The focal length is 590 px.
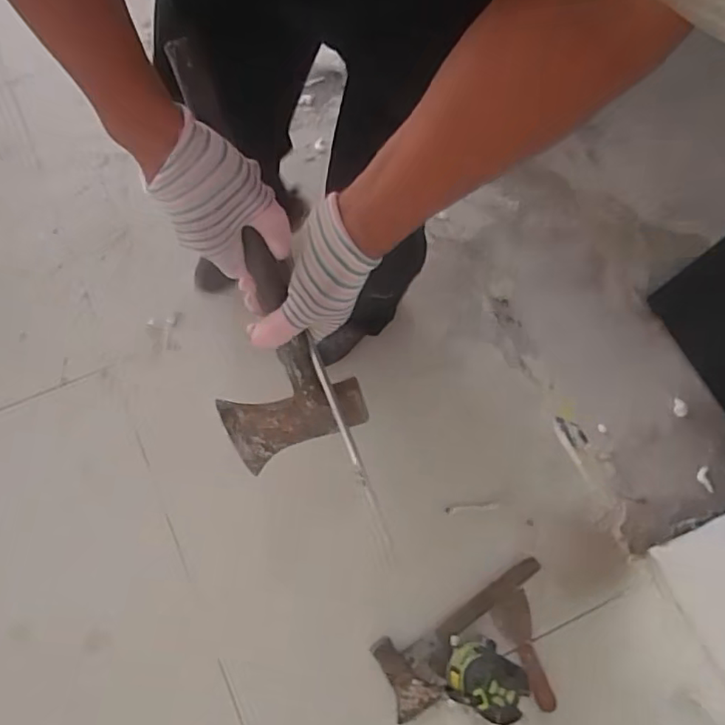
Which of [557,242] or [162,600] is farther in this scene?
[557,242]

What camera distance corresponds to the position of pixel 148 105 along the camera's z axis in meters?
0.424

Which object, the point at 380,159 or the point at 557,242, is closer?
the point at 380,159

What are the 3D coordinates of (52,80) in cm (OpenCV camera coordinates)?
(-75.0, -67.6, 136.4)

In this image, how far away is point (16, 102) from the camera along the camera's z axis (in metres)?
1.357

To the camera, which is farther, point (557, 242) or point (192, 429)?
point (557, 242)

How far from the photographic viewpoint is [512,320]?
129.1 cm

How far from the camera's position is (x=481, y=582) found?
1.085 meters

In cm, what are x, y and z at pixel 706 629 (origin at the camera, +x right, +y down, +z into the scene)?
(61.6, 48.8, 112.0)

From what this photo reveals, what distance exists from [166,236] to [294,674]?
0.903m

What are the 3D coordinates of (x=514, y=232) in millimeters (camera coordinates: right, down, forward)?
(334, -290, 1379)

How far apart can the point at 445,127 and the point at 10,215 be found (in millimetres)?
1221

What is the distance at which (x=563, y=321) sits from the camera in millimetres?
1304

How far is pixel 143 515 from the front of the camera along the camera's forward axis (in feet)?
3.497

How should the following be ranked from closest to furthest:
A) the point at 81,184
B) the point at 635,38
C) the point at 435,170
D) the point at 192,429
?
the point at 635,38, the point at 435,170, the point at 192,429, the point at 81,184

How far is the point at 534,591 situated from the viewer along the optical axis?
108.9 cm

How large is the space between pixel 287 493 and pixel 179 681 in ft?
1.262

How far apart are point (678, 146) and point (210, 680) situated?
1444 mm

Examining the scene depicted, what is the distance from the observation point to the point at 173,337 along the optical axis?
119.9 cm

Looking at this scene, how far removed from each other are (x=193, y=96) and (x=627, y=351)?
109.4 centimetres

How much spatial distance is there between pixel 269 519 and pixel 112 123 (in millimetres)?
872

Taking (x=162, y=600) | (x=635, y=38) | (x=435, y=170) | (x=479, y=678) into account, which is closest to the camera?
(x=635, y=38)

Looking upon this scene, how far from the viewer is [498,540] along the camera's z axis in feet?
3.661
